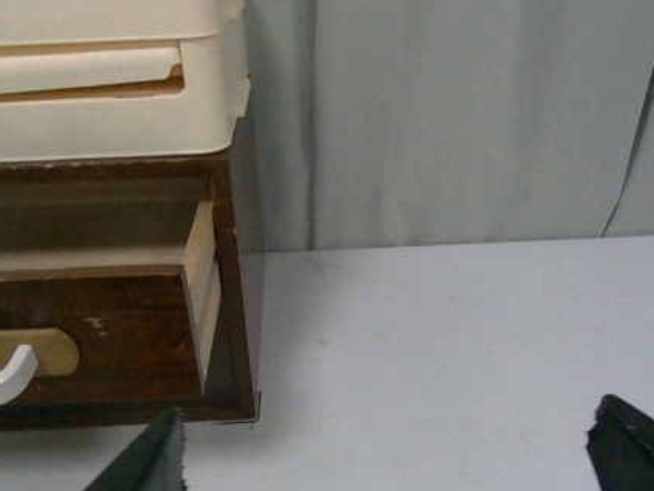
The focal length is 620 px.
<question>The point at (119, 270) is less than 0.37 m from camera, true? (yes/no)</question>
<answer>Yes.</answer>
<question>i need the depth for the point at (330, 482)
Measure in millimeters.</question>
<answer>420 mm.</answer>
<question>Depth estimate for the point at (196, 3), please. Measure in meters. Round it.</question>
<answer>0.33 m.</answer>
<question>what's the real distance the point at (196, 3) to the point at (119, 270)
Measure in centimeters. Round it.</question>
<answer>15 cm.</answer>
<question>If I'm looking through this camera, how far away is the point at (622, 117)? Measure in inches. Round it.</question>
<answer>25 in.</answer>
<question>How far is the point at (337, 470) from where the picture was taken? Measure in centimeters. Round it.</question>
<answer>43 cm.</answer>
